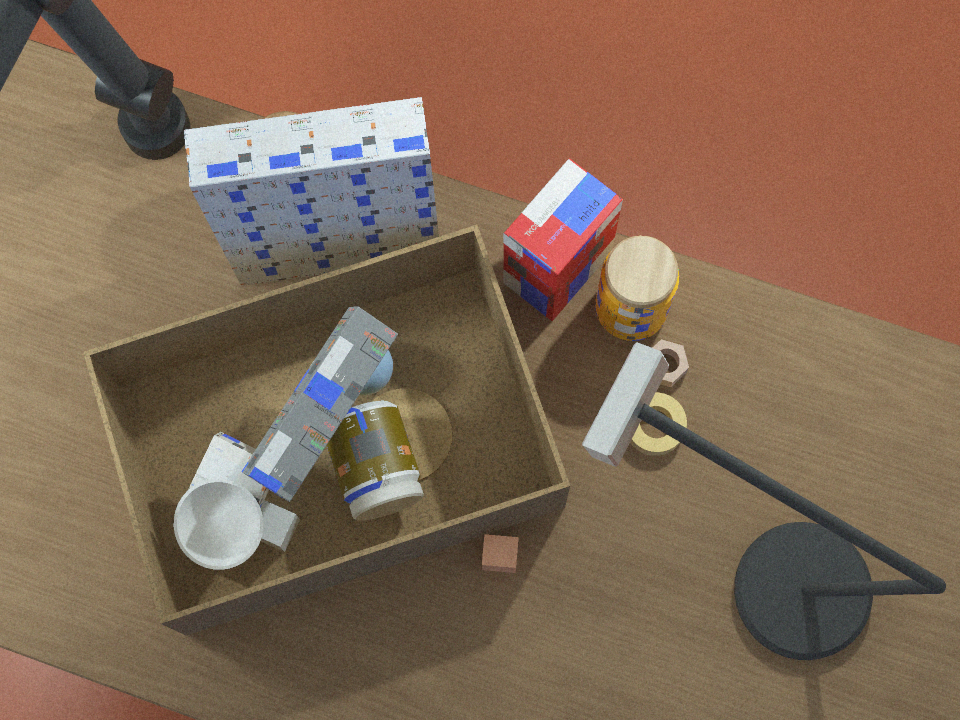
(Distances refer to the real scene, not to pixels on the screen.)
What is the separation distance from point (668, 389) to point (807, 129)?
95.8cm

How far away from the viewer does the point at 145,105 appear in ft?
5.039

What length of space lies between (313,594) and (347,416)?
7.04 inches

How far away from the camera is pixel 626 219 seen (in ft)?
7.827

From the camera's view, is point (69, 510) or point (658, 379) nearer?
point (658, 379)

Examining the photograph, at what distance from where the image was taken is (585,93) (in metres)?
2.437

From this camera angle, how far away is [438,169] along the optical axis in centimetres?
240.9

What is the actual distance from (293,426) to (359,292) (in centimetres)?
17.7

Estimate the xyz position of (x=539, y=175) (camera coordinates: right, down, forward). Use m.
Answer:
(0.088, -0.274, 2.405)

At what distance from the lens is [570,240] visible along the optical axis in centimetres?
146.8

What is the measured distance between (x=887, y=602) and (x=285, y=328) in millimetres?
636

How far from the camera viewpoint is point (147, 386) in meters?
1.593

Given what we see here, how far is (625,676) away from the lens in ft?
4.988

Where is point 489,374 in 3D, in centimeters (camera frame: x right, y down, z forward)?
(0.9, 1.4, 159.2)

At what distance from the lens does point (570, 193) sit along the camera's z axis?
58.25 inches

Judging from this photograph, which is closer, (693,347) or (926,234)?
(693,347)

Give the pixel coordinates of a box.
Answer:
[560, 239]
